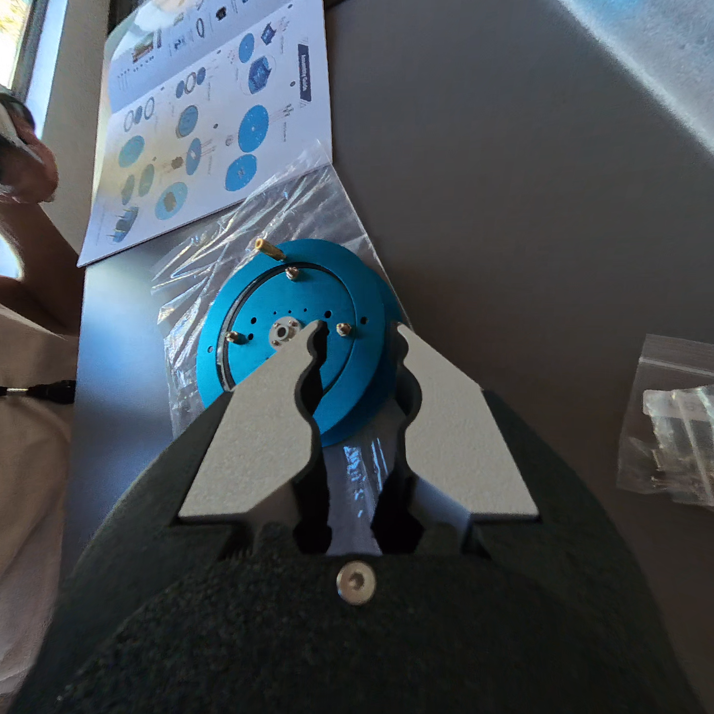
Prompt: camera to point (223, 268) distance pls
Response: 25 cm

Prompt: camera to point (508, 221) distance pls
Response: 17 cm

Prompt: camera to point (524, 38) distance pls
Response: 20 cm

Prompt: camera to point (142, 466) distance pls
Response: 23 cm

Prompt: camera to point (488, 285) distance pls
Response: 17 cm

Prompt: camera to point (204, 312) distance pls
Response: 25 cm

